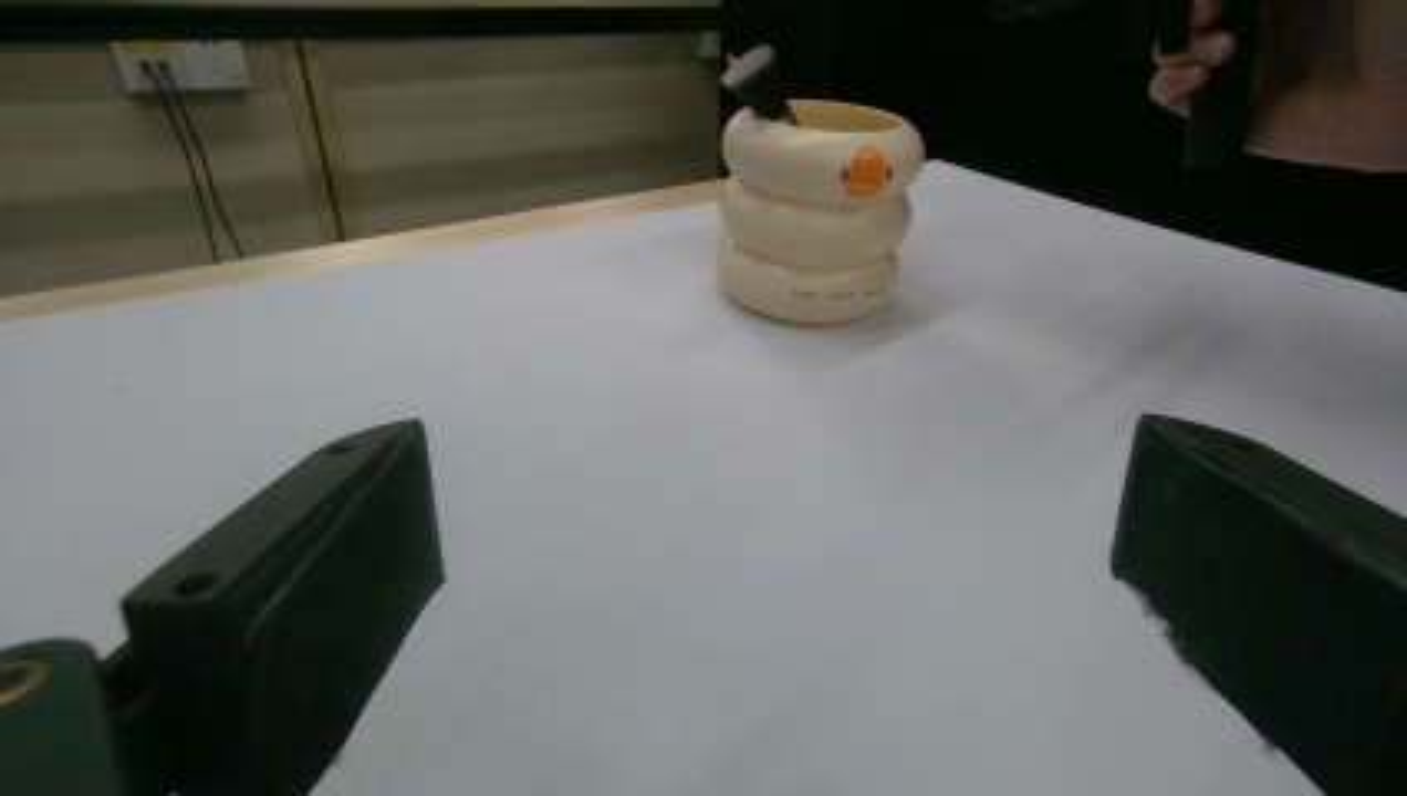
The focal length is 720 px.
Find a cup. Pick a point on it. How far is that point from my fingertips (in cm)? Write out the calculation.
Where the fingertips would meet: at (764, 446), depth ≈ 11.4 cm
Cup: at (814, 203), depth ≈ 34.8 cm
Ahead = object depth - fingertip depth = 34.8 - 11.4 = 23.4 cm
Right of the fingertips ≈ 4.4 cm
Down from the fingertips ≈ -10.2 cm
Distance = sqrt(ahead^2 + right^2 + down^2) = sqrt(23.4^2 + 4.4^2 + (-10.2)^2) = 25.9 cm
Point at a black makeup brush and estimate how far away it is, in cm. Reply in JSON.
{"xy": [754, 74], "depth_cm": 33.5}
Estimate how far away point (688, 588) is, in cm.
22.4
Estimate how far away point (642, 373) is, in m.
0.33
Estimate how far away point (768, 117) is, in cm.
34.9
